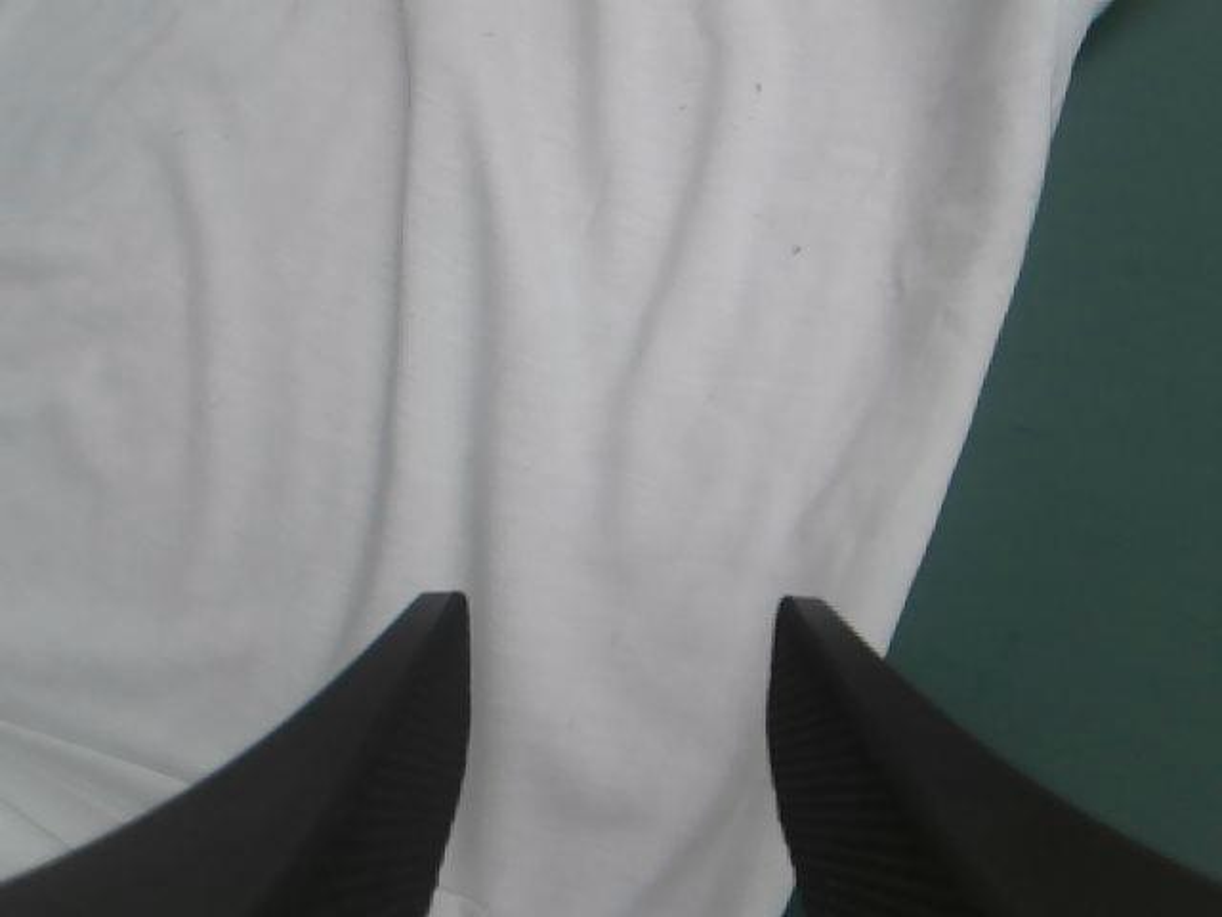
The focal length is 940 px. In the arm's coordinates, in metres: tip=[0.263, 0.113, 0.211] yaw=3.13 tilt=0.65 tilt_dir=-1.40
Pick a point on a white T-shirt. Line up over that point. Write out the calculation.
White T-shirt: at (583, 316)
Going straight down, the gripper lands at: (675, 672)
Gap right in the picture ~ -0.025 m
Gap up in the picture ~ 0.097 m
Picture right, in the arm's axes = (cos(yaw), sin(yaw)) = (cos(3.13), sin(3.13)) = (-1.000, 0.012)
Picture up, in the arm's axes = (-sin(yaw), cos(yaw)) = (-0.012, -1.000)
Move = gap right * picture right + gap up * picture up = -0.025 * (-1.000, 0.012) + 0.097 * (-0.012, -1.000) = (0.024, -0.097) m
Goal = tip + move = (0.263, 0.113) + (0.024, -0.097) = (0.287, 0.016) m
Length of the move = sqrt(0.024**2 + (-0.097)**2) = 0.100 m
Lined up before moving (within 0.02 m)? 0.100 >= 0.02, so no
